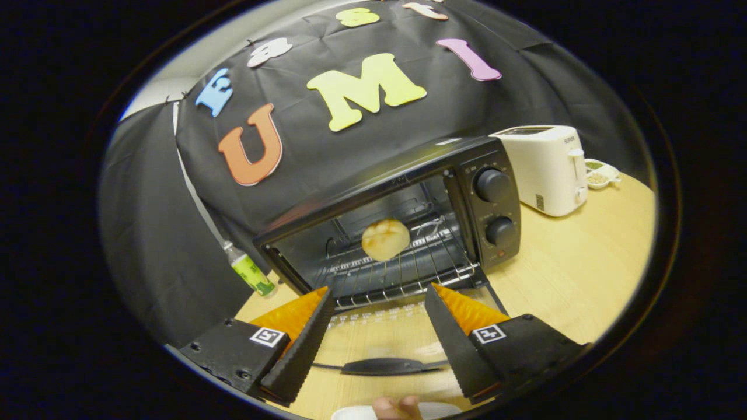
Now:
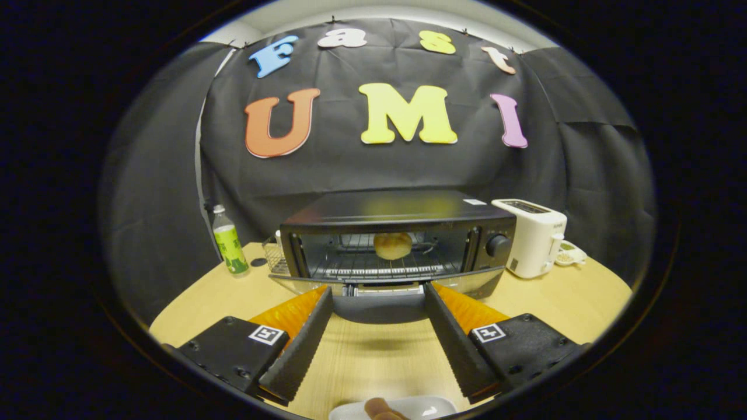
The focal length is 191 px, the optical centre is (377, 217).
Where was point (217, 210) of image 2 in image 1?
[226, 246]
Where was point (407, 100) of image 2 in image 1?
[358, 76]
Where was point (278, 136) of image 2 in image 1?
[257, 160]
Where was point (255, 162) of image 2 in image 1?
[250, 191]
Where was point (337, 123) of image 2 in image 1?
[302, 125]
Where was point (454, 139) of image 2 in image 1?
[422, 92]
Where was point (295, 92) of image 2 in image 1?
[252, 115]
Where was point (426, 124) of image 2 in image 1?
[387, 89]
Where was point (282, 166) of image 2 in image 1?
[273, 185]
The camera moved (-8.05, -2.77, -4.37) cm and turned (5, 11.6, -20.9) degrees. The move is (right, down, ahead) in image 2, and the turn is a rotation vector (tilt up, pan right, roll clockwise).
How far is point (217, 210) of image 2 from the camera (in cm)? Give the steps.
Match in image 1: (226, 246)
Lens distortion: too large to triangulate
Depth ≈ 30.9 cm
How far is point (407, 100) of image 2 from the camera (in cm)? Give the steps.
Match in image 1: (358, 76)
Lens distortion: too large to triangulate
Depth ≈ 51.6 cm
